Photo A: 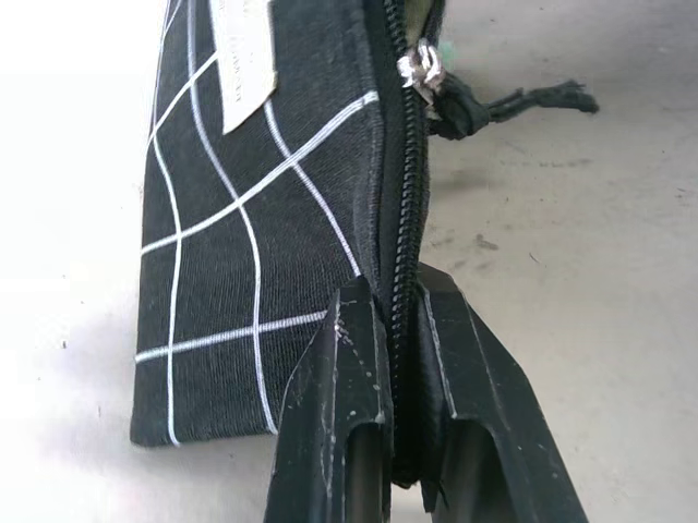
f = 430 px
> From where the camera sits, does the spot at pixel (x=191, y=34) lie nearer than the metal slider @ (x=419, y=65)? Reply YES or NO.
NO
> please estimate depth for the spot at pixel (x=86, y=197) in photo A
0.187 m
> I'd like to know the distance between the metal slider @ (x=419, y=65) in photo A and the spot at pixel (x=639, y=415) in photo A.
0.107 m
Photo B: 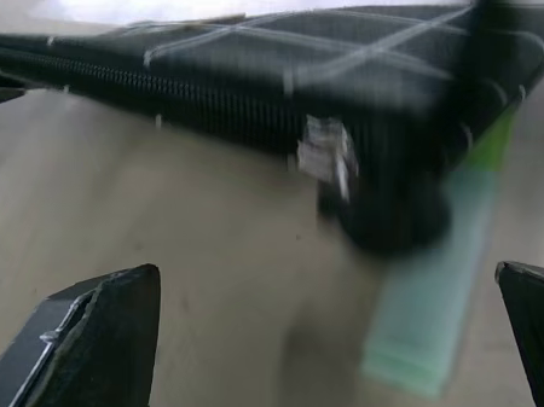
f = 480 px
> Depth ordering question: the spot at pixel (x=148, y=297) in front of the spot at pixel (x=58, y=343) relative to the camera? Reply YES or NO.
NO
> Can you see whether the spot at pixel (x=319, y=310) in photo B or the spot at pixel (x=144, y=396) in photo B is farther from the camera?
The spot at pixel (x=319, y=310) in photo B
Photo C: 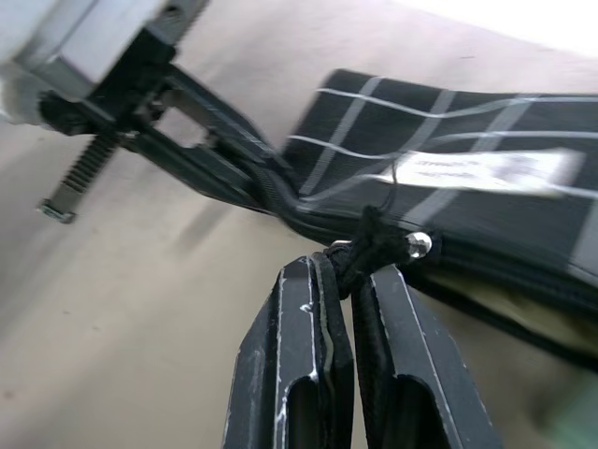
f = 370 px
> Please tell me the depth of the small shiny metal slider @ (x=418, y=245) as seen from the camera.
0.093 m
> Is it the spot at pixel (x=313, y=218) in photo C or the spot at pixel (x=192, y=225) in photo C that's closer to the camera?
The spot at pixel (x=313, y=218) in photo C
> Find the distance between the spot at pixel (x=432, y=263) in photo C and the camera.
0.099 m
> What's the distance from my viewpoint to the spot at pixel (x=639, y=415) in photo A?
0.114 m
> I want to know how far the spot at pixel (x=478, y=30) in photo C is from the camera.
0.208 m
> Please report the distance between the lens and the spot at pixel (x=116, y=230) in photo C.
0.203 m
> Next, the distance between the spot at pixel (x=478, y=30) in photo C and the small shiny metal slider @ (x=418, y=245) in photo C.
0.180 m
